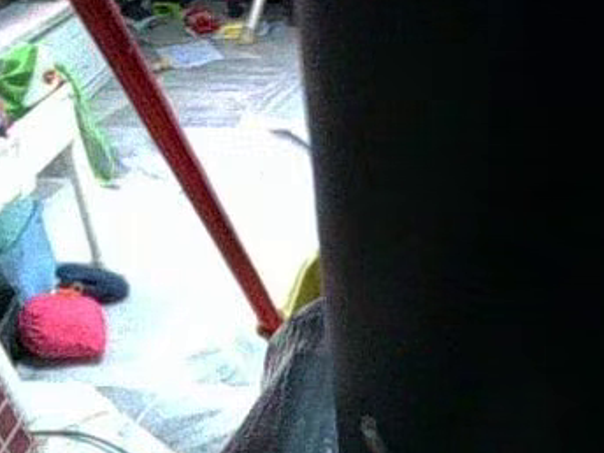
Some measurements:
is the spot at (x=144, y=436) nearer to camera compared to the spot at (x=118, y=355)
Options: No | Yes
Yes
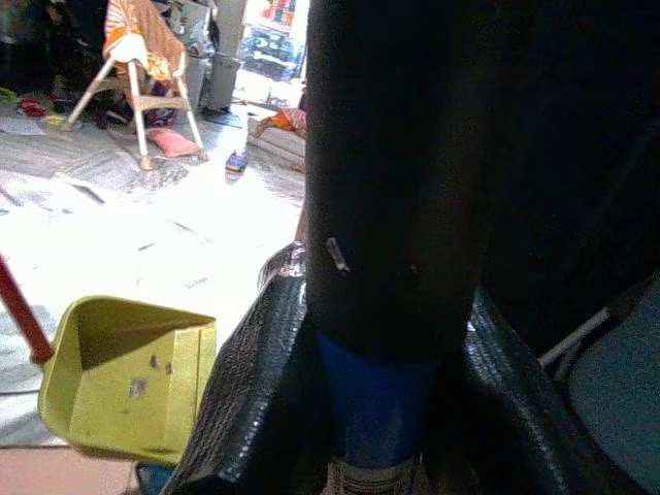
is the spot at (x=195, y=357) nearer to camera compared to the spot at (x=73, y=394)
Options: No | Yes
No
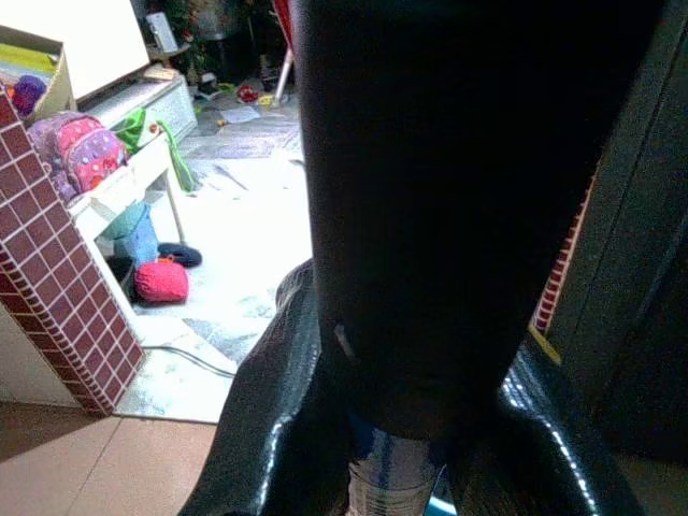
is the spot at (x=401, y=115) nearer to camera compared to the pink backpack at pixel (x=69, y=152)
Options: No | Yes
Yes
